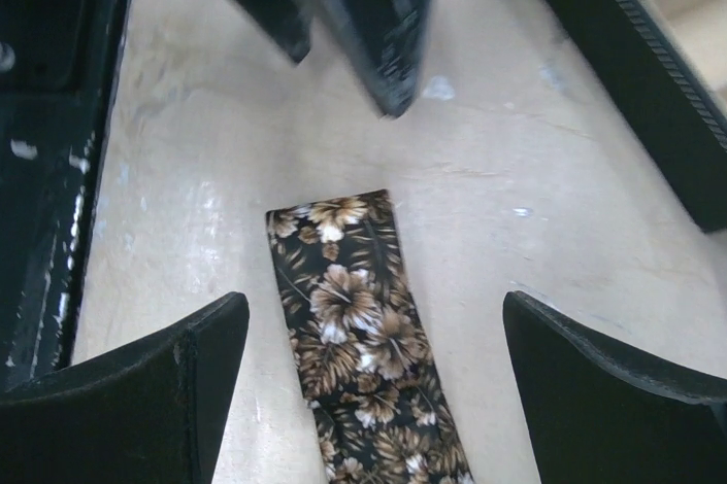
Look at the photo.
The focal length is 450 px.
Compared with the fingertips, the fabric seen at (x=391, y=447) sits off to the side by 0.7cm right.
The depth of the fabric is 19.8cm.
